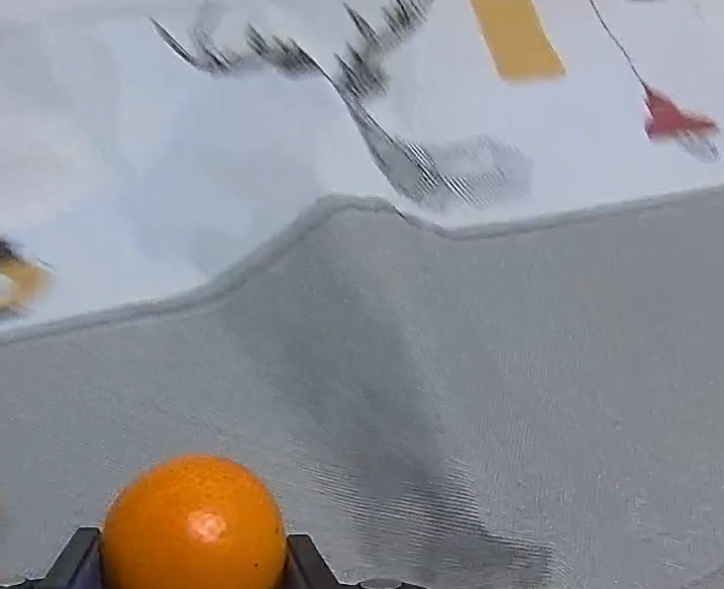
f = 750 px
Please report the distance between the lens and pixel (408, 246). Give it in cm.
32.8

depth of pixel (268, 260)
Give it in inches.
13.1

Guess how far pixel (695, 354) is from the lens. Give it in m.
0.314

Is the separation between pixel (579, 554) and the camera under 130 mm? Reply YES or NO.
NO.

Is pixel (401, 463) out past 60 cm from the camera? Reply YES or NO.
NO.

